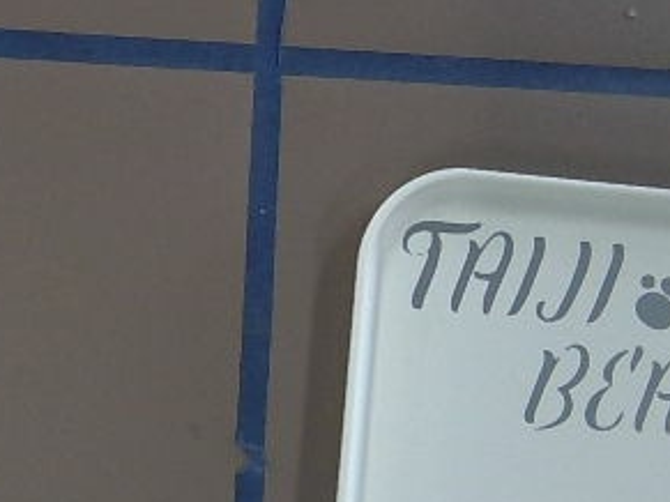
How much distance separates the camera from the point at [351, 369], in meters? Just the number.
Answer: 0.364
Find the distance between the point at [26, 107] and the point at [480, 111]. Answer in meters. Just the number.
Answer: 0.156
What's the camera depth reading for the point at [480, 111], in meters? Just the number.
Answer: 0.382
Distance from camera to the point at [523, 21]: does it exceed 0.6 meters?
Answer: nope
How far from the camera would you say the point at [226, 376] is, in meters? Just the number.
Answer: 0.362
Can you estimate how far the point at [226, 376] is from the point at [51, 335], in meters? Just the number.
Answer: 0.061
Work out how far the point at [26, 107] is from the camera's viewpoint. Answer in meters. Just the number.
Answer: 0.350
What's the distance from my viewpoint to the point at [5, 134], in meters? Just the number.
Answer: 0.348
